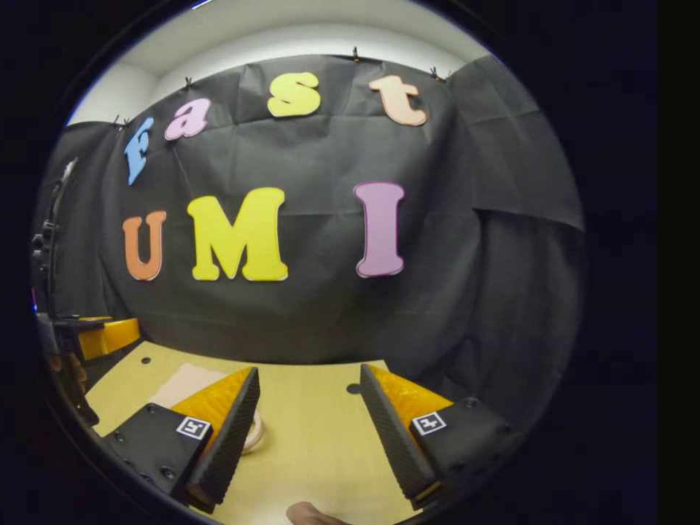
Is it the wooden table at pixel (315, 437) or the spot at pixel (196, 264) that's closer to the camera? the wooden table at pixel (315, 437)
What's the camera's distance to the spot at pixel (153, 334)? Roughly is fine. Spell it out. seven hundred five millimetres
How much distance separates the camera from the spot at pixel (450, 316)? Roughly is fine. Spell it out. eight hundred forty-eight millimetres
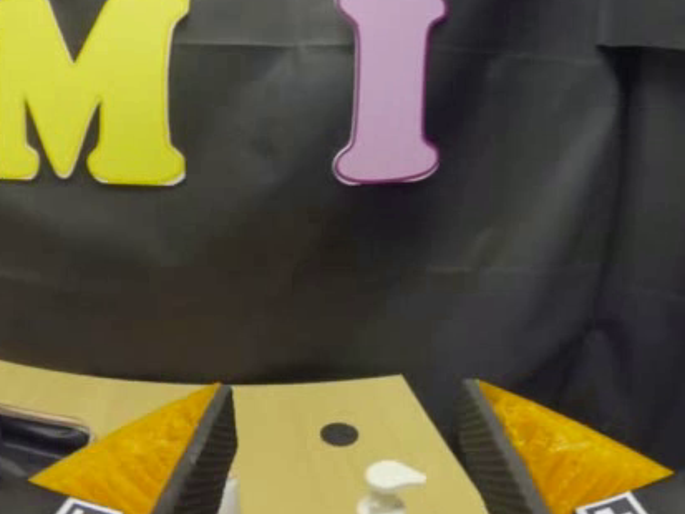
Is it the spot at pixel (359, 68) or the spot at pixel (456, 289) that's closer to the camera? the spot at pixel (359, 68)
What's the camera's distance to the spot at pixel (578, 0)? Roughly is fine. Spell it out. seven hundred ninety-five millimetres
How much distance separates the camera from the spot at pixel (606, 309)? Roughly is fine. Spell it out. nine hundred sixty-nine millimetres
